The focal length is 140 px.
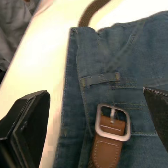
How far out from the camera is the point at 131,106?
15.4cm

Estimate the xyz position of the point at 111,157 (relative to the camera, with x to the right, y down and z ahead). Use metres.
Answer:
(0.025, 0.066, 0.123)

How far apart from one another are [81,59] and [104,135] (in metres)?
0.099

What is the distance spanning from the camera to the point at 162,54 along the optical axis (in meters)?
0.182

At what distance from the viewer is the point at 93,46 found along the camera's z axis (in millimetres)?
193

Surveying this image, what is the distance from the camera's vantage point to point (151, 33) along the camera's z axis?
0.645 ft

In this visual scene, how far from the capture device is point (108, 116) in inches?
5.69

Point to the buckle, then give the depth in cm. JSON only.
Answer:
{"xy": [112, 121], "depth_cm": 13.5}

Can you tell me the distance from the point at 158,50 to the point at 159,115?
5.32 inches

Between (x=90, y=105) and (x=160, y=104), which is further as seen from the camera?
(x=90, y=105)

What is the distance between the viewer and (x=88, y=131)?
144 mm

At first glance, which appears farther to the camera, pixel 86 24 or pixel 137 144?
pixel 86 24

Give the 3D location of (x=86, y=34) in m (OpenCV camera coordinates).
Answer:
(0.003, -0.072, 0.202)

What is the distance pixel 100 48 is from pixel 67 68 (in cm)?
5.4

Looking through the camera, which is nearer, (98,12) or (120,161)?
(120,161)

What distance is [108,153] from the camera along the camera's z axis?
0.124m

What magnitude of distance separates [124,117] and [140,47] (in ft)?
0.341

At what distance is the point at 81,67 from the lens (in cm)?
17.6
